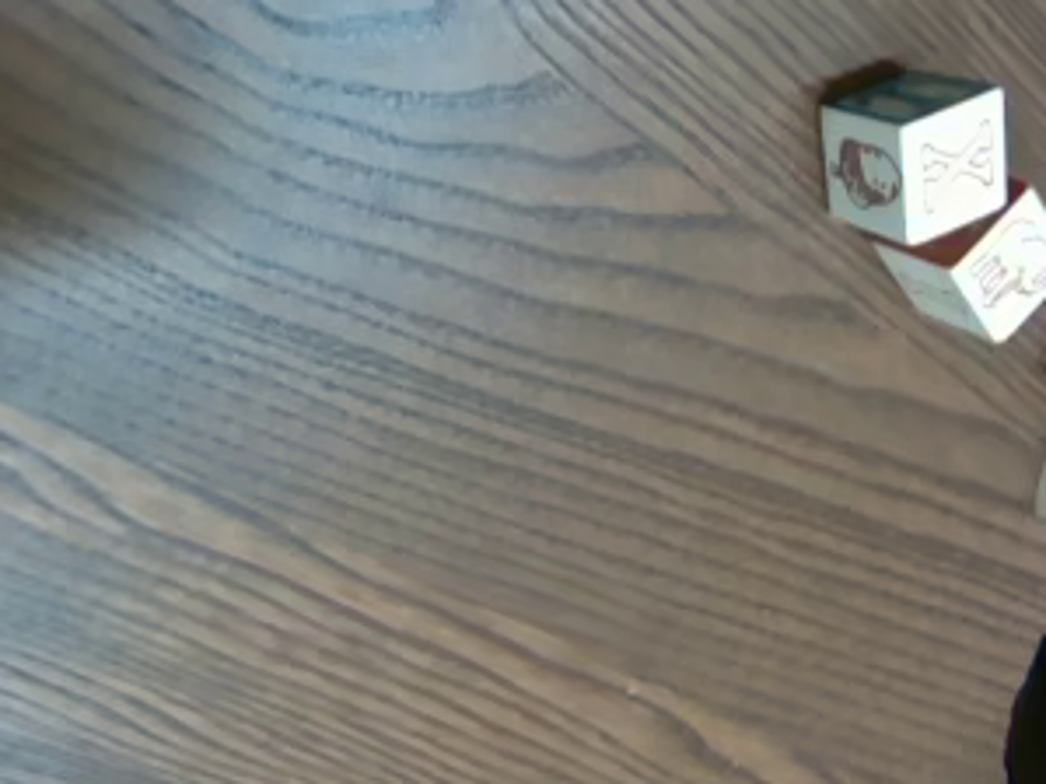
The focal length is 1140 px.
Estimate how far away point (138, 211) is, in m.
0.23
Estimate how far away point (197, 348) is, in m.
0.25
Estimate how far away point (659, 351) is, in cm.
29.4
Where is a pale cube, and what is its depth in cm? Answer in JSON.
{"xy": [918, 127], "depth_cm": 26.3}
